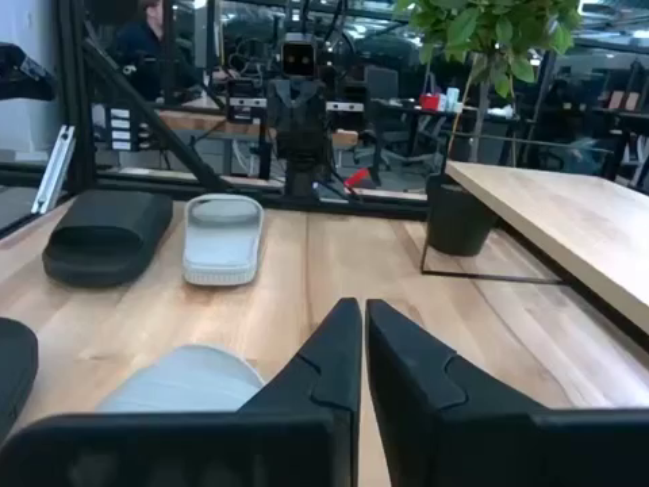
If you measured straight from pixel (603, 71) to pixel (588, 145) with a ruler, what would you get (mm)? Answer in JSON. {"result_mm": 1024}
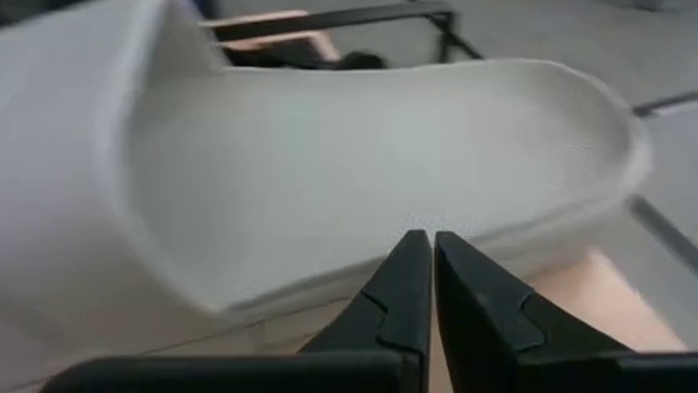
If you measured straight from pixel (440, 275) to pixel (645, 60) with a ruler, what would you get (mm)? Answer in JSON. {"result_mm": 2664}
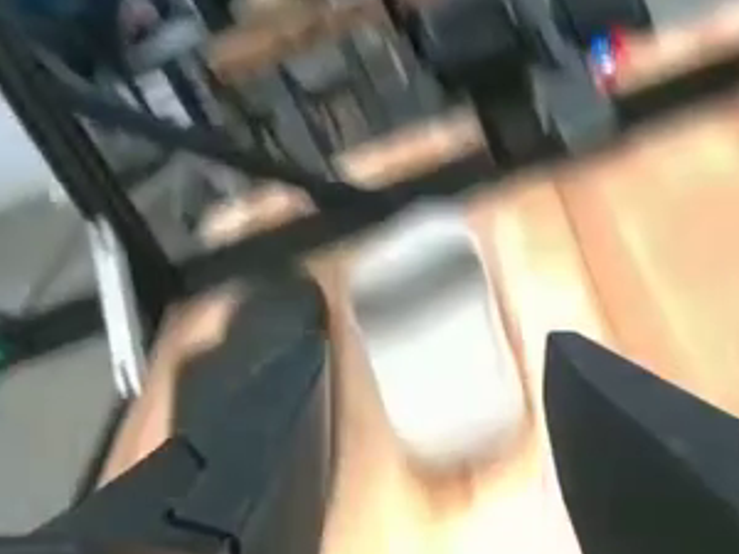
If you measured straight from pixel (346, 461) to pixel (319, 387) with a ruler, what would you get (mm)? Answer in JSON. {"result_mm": 416}
